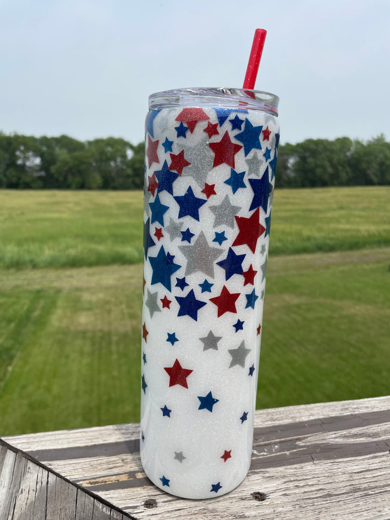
The true width of the glitter tumbler is 6.0 centimeters.
The real-world length of the glitter tumbler comes to approximately 20.6 centimeters.
The red straw measures 0.6 centimeters across.
The straight-line distance between the glitter tumbler located at 205,284 and the red straw located at 255,59 is 11.9 centimeters.
